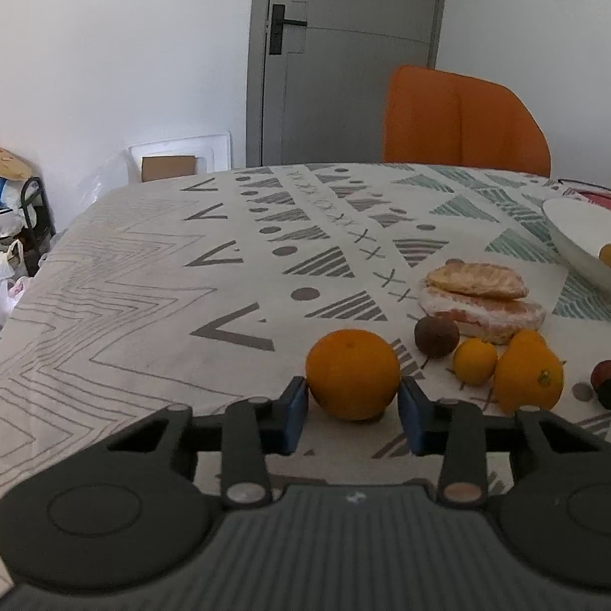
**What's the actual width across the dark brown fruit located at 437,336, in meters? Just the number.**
0.025

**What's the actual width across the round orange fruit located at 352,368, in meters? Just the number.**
0.039

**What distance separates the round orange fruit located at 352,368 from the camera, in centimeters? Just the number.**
14.5

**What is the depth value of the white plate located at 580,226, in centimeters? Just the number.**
36.0

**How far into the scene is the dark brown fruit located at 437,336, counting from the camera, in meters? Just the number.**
0.198

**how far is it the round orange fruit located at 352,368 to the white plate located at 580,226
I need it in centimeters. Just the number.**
35.1

